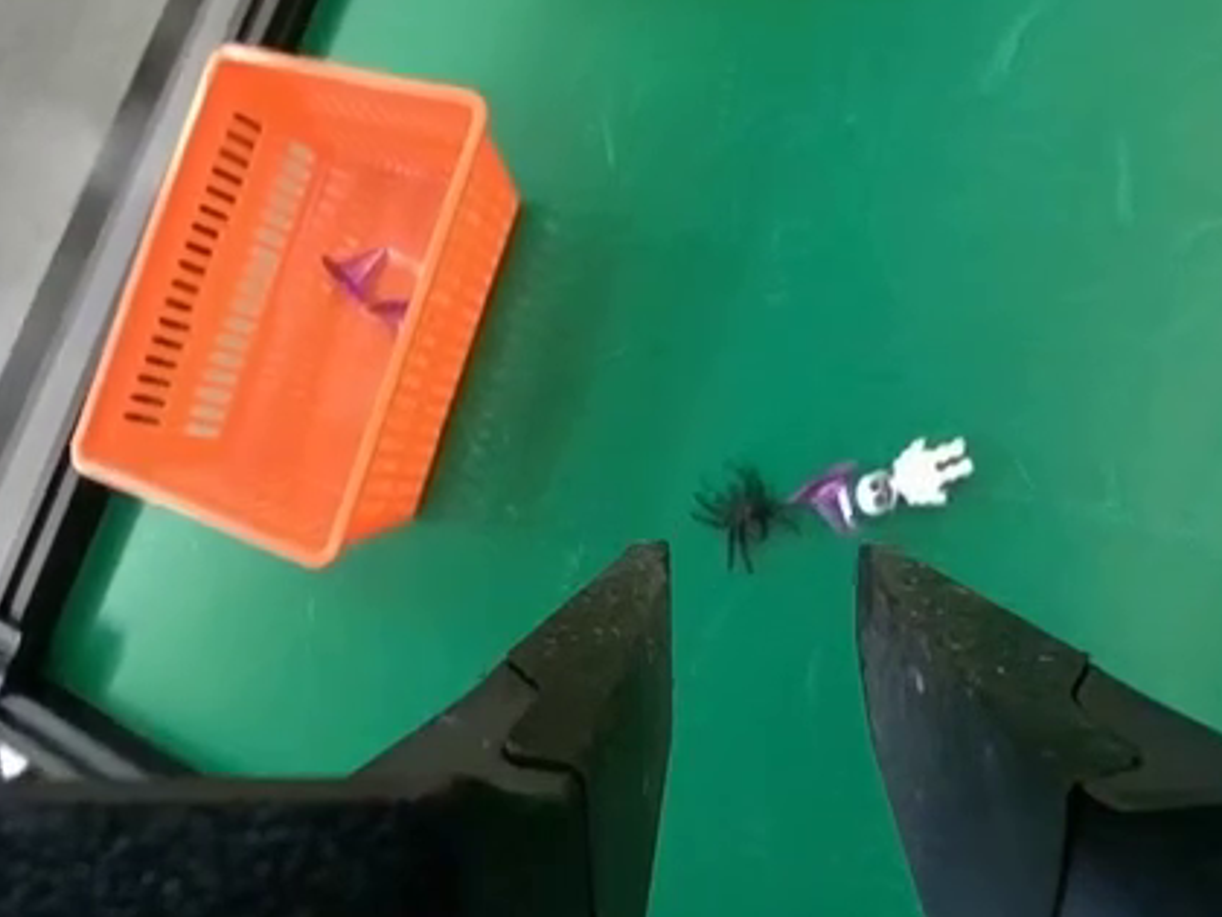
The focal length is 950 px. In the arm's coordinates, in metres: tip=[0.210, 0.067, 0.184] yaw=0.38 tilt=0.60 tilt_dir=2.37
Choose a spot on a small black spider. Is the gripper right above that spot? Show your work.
Small black spider: pixel (740, 510)
Spot straight below the gripper: (882, 593)
Offset right in the image: about -0.044 m
Offset up in the image: about 0.027 m
Image right, in the arm's axes = (cos(yaw), sin(yaw)) = (cos(0.38), sin(0.38)) = (0.929, 0.371)
Image up, in the arm's axes = (-sin(yaw), cos(yaw)) = (-0.371, 0.929)
Move = offset right * image right + offset up * image up = -0.044 * (0.929, 0.371) + 0.027 * (-0.371, 0.929) = (-0.051, 0.009) m
Target = tip + move = (0.210, 0.067) + (-0.051, 0.009) = (0.159, 0.076) m
Distance to move = sqrt((-0.051)^2 + 0.009^2) = 0.052 m
Lined up (within 0.02 m)? 0.052 >= 0.02, so no
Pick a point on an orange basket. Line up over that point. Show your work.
Orange basket: pixel (312, 275)
Spot straight below the gripper: (882, 593)
Offset right in the image: about -0.208 m
Offset up in the image: about 0.121 m
Image right, in the arm's axes = (cos(yaw), sin(yaw)) = (cos(0.38), sin(0.38)) = (0.929, 0.371)
Image up, in the arm's axes = (-sin(yaw), cos(yaw)) = (-0.371, 0.929)
Move = offset right * image right + offset up * image up = -0.208 * (0.929, 0.371) + 0.121 * (-0.371, 0.929) = (-0.238, 0.035) m
Target = tip + move = (0.210, 0.067) + (-0.238, 0.035) = (-0.028, 0.102) m
Distance to move = sqrt((-0.238)^2 + 0.035^2) = 0.241 m
Already lined up (within 0.02 m)? 0.241 >= 0.02, so no
